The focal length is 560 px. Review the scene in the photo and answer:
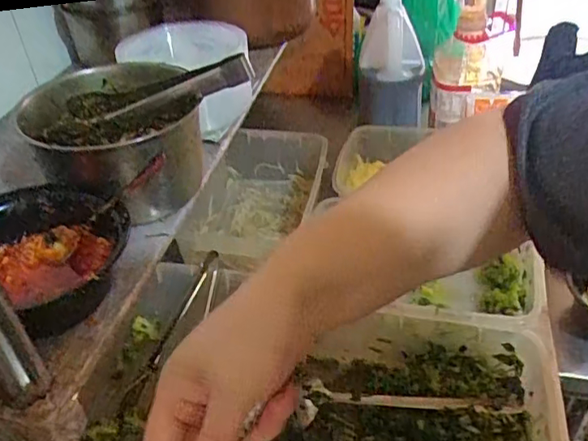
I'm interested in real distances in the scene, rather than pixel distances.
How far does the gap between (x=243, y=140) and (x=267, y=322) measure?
0.916 metres

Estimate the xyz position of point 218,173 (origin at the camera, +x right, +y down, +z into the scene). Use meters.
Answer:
(-0.158, -0.099, 1.161)

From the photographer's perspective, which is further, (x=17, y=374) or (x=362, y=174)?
(x=362, y=174)

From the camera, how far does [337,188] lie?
1.000 m

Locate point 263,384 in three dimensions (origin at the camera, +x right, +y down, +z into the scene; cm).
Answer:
(-1.7, 8.8, 29.9)

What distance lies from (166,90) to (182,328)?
0.364 meters

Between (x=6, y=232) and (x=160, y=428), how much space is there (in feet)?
1.061

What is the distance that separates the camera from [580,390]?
0.785 m

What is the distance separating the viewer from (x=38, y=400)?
0.410m

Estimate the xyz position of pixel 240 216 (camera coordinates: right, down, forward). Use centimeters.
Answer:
(-10.4, -0.9, 107.7)

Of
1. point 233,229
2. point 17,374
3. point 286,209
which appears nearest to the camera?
point 17,374

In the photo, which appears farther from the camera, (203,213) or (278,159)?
(278,159)

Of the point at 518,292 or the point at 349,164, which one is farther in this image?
the point at 349,164

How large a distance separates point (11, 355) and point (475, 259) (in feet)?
1.078

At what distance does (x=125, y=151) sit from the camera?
513 millimetres

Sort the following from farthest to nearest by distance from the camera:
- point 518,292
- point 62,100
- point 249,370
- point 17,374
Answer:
point 518,292 > point 62,100 > point 17,374 > point 249,370

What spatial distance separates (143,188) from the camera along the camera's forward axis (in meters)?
0.560

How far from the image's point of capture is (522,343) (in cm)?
64.4

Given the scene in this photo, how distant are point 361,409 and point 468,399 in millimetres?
120

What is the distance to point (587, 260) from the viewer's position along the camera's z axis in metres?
0.341

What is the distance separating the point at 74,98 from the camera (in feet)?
2.047

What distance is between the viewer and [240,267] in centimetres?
87.0

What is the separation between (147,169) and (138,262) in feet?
0.299
